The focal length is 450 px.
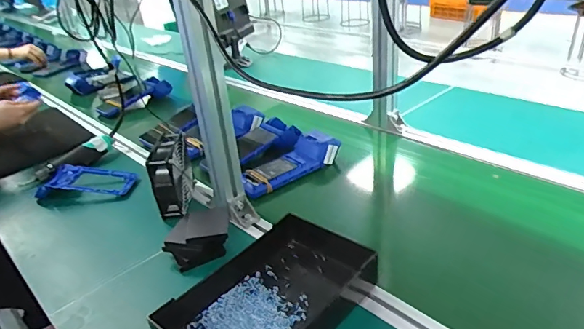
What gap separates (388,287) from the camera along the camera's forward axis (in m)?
1.198

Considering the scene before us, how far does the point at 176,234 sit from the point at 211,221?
6.4 cm

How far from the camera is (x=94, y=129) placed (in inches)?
52.08

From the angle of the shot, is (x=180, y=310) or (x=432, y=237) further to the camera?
(x=432, y=237)

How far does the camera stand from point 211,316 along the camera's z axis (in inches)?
22.81

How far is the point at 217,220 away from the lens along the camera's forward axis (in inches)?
28.89

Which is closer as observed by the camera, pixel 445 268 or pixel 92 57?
pixel 445 268

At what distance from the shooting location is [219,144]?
0.743 meters

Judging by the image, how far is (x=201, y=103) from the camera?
0.704 m

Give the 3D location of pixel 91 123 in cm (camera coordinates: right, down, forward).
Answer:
(-57.3, -11.7, 129.4)

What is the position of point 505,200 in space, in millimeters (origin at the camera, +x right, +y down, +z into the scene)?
(523, 88, 1112)

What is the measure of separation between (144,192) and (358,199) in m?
0.480

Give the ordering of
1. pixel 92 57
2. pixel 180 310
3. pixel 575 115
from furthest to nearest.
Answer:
pixel 92 57 → pixel 575 115 → pixel 180 310

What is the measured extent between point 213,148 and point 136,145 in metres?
0.475

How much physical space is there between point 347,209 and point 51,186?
62.7cm

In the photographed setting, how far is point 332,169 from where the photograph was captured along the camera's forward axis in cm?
94.1

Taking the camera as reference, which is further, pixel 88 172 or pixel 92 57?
pixel 92 57

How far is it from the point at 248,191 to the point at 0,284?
1.902 ft

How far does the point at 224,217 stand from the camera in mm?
742

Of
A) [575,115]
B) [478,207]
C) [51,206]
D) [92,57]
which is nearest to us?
[51,206]

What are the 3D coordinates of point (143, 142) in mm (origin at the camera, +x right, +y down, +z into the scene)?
(-384, -57, 1173)

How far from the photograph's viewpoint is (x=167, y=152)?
77.2cm

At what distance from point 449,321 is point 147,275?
2.809 feet
